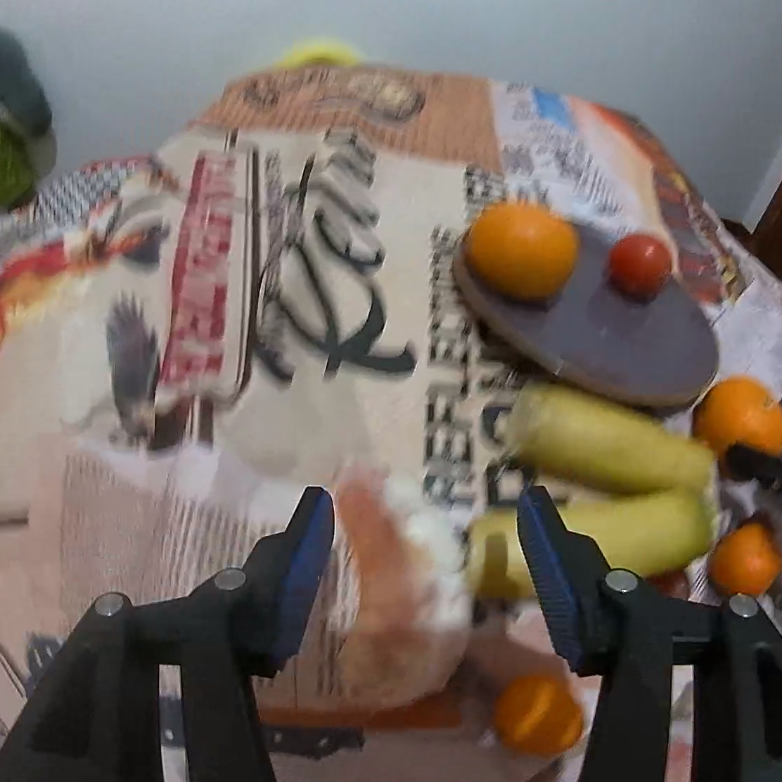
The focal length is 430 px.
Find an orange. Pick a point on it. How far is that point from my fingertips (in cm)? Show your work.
Where the fingertips would meet: at (427, 498), depth ≈ 13.1 cm
Orange: at (522, 249), depth ≈ 23.1 cm
Forward = object depth - fingertip depth = 23.1 - 13.1 = 10.0 cm
Right of the fingertips ≈ 5.3 cm
Down from the fingertips ≈ -11.1 cm
Total distance = sqrt(forward^2 + right^2 + down^2) = sqrt(10.0^2 + 5.3^2 + (-11.1)^2) = 15.9 cm
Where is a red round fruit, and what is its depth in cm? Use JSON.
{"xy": [639, 264], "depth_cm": 27.1}
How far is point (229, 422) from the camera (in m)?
0.17
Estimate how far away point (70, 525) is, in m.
0.15
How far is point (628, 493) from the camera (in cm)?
18.5
